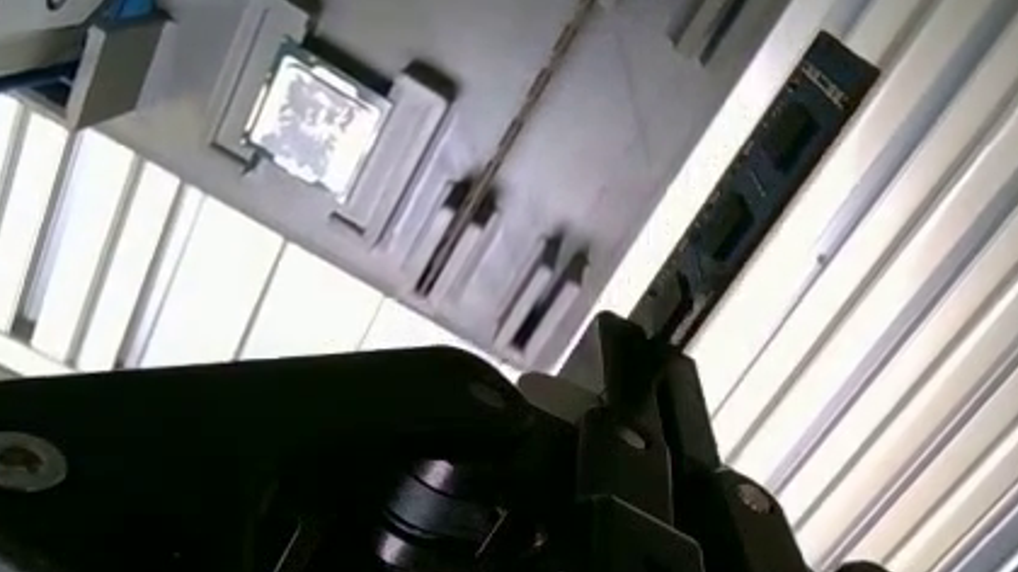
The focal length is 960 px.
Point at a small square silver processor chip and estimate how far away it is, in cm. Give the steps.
Pixel: (316, 124)
Edges: (262, 96), (371, 151)
Size in pixels = sqrt((371 - 262)^2 + (151 - 96)^2) = 122 px
Real size: about 3.6 cm
Distance from the camera = focal length * real size / size in pixels = 960 * 3.6 / 122 = 28.3 cm
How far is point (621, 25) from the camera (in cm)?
28.8
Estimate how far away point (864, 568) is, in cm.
12.2
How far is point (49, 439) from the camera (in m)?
0.07
